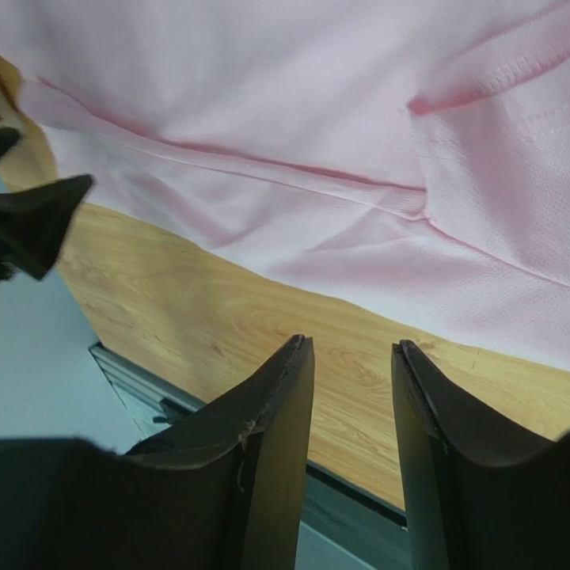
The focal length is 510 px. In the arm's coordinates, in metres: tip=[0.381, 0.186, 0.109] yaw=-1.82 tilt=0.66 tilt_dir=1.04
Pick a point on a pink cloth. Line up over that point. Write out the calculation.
Pink cloth: pixel (557, 176)
Spot straight below the gripper: (500, 194)
Gap right in the picture ≈ 0.020 m
Gap up in the picture ≈ 0.014 m
Picture right, in the arm's axes = (cos(yaw), sin(yaw)) = (cos(-1.82), sin(-1.82)) = (-0.247, -0.969)
Picture up, in the arm's axes = (-sin(yaw), cos(yaw)) = (0.969, -0.247)
Move = gap right × picture right + gap up × picture up = 0.020 × (-0.247, -0.969) + 0.014 × (0.969, -0.247) = (0.009, -0.023) m
Goal = tip + move = (0.381, 0.186) + (0.009, -0.023) = (0.390, 0.163) m
Distance to move = √(0.009² + (-0.023)²) = 0.025 m
Lined up before moving (within 0.02 m)? 0.025 ≥ 0.02, so no
